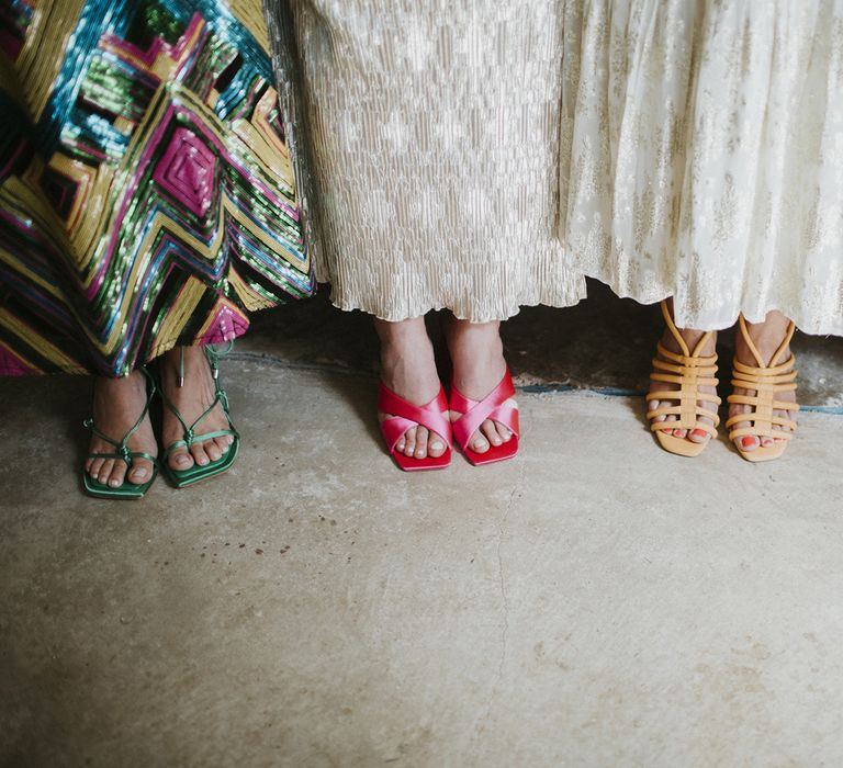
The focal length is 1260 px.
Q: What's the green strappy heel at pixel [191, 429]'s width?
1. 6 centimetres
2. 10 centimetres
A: 2
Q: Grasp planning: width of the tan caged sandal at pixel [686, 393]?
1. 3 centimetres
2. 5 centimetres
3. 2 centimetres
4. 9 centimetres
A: 4
